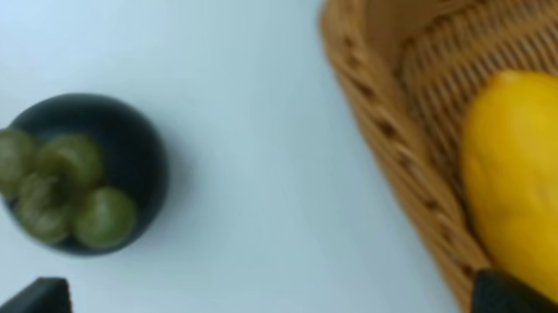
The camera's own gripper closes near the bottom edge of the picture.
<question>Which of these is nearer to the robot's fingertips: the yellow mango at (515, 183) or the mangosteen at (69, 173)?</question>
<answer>the mangosteen</answer>
